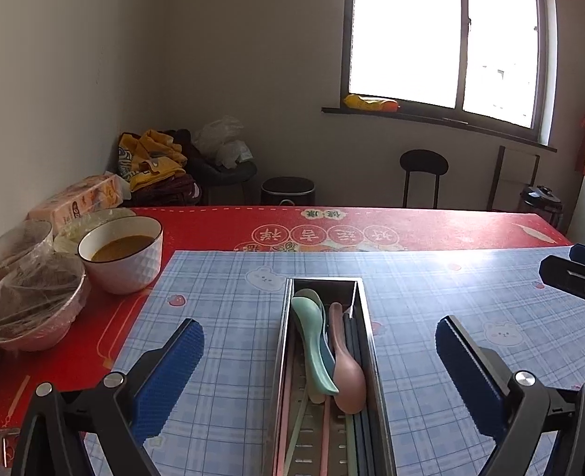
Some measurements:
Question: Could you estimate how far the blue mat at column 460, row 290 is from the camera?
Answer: around 15.3 inches

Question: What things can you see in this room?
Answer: Spoons, a utensil tray, a bowl, plastic bags, a table, a stool and a window.

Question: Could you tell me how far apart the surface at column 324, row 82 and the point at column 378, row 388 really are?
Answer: around 49.7 inches

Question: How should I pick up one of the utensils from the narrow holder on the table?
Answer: Grasp it by its slim handle and lift it straight up so it doesn't catch on the others.

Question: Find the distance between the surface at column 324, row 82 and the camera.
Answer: around 45.8 inches

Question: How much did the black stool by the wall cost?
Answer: I can't tell its price from a photo.

